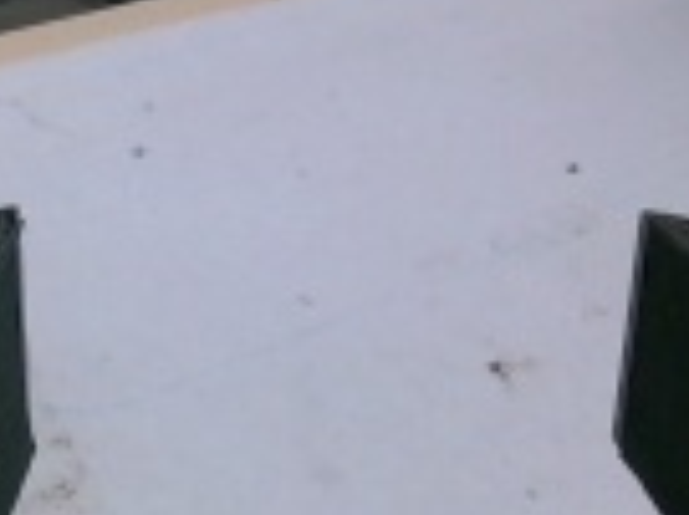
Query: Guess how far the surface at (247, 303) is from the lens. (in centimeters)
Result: About 31.6 cm.
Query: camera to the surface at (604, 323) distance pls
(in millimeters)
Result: About 319 mm.
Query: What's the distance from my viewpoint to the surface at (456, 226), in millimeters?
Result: About 355 mm.
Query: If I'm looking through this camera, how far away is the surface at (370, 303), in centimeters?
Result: About 32.0 cm.
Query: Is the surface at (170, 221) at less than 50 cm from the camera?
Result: Yes.
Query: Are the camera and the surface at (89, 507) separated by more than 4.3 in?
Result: Yes.
